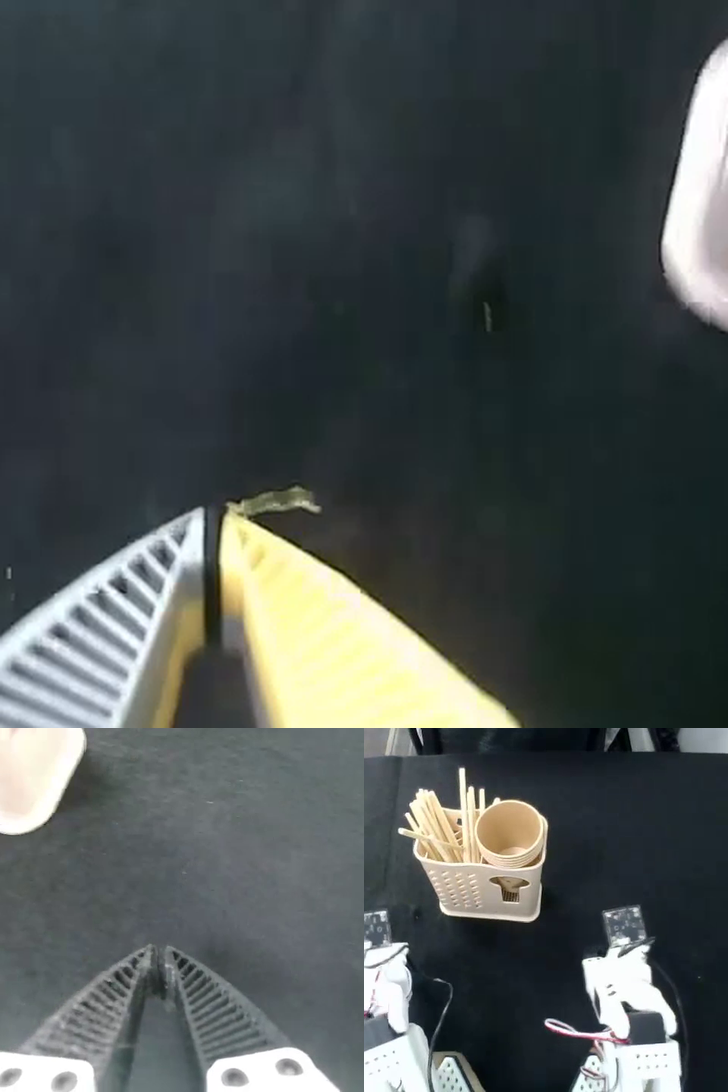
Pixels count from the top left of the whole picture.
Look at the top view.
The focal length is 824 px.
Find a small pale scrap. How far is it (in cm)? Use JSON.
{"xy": [275, 504], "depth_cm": 17.2}
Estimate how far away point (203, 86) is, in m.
0.221
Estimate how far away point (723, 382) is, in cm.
16.5
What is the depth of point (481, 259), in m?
0.186
